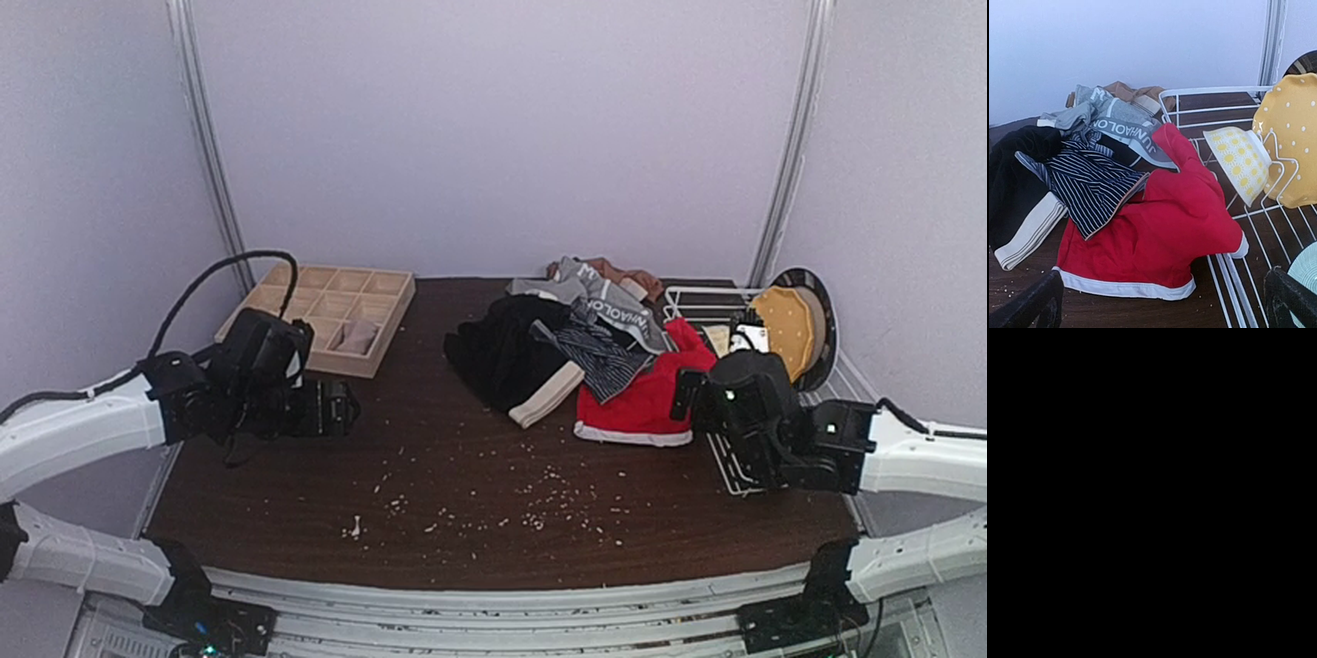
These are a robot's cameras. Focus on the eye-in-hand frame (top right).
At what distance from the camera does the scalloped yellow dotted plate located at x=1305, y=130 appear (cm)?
28.6 cm
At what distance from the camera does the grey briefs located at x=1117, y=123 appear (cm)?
43.2 cm
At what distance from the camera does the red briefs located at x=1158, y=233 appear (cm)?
21.4 cm
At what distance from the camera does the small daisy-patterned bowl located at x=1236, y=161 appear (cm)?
25.3 cm
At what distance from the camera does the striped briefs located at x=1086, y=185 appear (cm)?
33.3 cm
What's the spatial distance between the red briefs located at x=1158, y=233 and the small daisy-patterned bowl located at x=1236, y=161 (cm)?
11.9 cm
